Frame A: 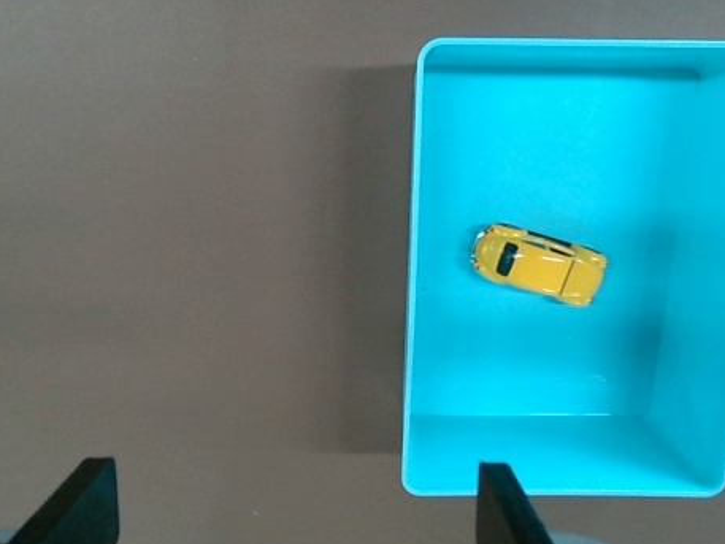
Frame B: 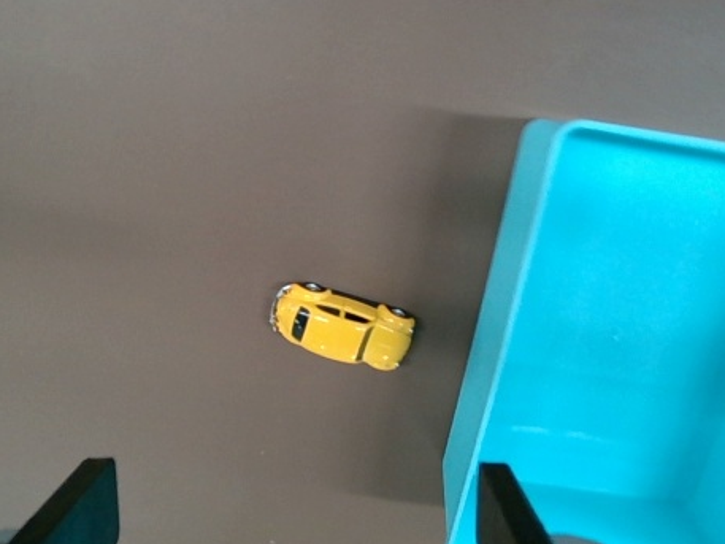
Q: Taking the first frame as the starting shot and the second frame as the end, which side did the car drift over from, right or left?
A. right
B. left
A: A
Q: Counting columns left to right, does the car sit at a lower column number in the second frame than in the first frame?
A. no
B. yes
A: B
